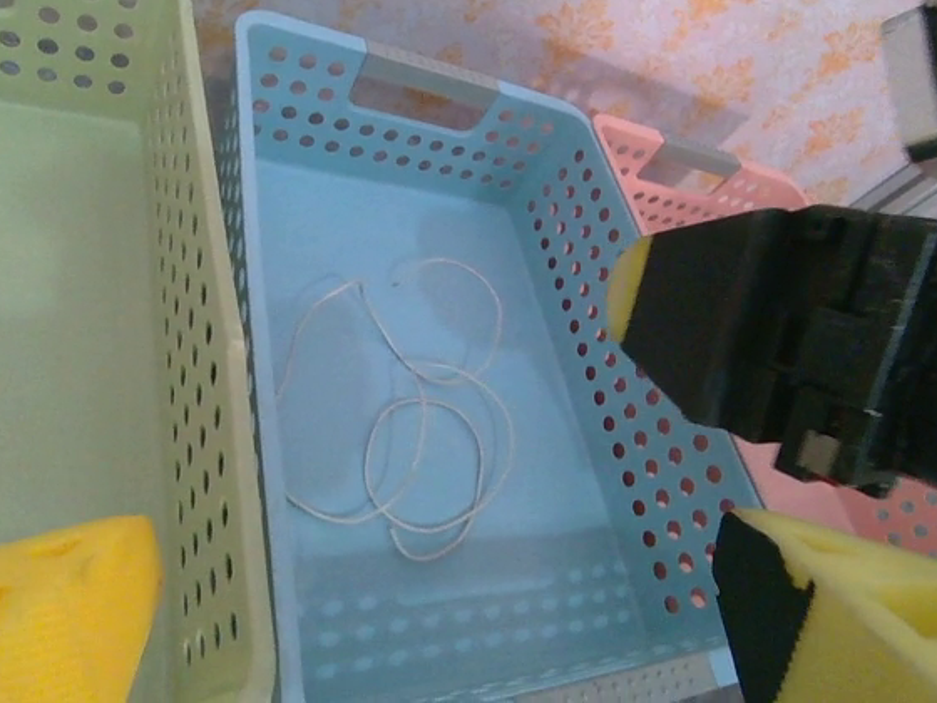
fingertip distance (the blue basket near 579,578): 24.5 centimetres
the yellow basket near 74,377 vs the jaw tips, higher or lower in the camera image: higher
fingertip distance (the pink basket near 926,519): 43.4 centimetres
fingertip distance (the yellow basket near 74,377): 20.9 centimetres
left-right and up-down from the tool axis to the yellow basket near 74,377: left 13.9 centimetres, down 6.4 centimetres
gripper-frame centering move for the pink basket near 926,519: right 29.7 centimetres, down 21.6 centimetres
